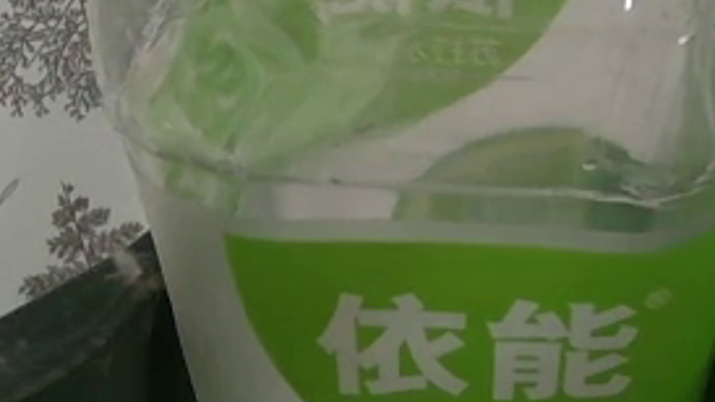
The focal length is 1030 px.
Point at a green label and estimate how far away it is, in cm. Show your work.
Position in the image: (520, 379)
Edges: (291, 386), (705, 369)
Apparent size = √((705 − 291)² + (386 − 369)²) = 414 px
Physical size ≈ 3.8 cm
Depth = focal length × physical size ÷ apparent size = 1030 × 3.8 ÷ 414 = 9.5 cm
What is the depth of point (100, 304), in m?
0.10
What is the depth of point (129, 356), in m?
0.09
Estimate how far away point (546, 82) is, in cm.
7.6
